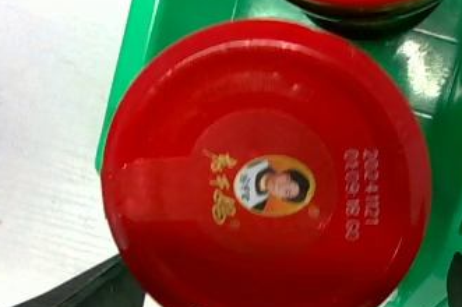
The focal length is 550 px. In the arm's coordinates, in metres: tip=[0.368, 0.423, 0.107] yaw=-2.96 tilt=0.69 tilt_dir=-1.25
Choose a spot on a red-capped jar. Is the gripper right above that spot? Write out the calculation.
Red-capped jar: pixel (267, 180)
Spot straight below the gripper: (292, 266)
Error right in the picture ≈ 0.001 m
Error up in the picture ≈ 0.029 m
Picture right, in the arm's axes = (cos(yaw), sin(yaw)) = (cos(-2.96), sin(-2.96)) = (-0.984, -0.181)
Picture up, in the arm's axes = (-sin(yaw), cos(yaw)) = (0.181, -0.984)
Move = error right * picture right + error up * picture up = 0.001 * (-0.984, -0.181) + 0.029 * (0.181, -0.984) = (0.004, -0.029) m
Target = tip + move = (0.368, 0.423) + (0.004, -0.029) = (0.372, 0.394) m
Distance to move = sqrt(0.004^2 + (-0.029)^2) = 0.029 m
Lined up (within 0.02 m)? 0.029 >= 0.02, so no
